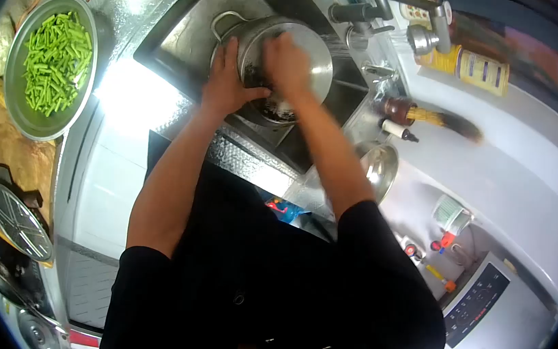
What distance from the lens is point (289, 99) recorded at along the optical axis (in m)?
0.39

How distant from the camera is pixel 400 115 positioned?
61.9 cm

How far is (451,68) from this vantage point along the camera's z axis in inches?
15.05

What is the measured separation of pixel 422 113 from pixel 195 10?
775mm

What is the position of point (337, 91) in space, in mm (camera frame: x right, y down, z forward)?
(274, -384, 897)

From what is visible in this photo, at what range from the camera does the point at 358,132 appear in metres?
0.68

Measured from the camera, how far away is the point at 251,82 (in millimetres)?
403

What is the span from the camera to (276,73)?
0.37 meters

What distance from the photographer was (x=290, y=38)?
343 millimetres

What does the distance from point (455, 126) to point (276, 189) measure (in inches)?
25.06

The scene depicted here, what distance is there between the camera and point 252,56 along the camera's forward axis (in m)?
0.37

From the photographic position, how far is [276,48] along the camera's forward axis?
34.8 centimetres

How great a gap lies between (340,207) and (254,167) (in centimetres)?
25.8

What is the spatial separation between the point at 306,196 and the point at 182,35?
62.3 centimetres

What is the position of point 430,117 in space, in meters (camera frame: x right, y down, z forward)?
(0.522, -0.188, 0.563)

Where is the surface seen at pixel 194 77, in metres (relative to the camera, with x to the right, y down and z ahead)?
(-0.236, -0.266, 0.504)
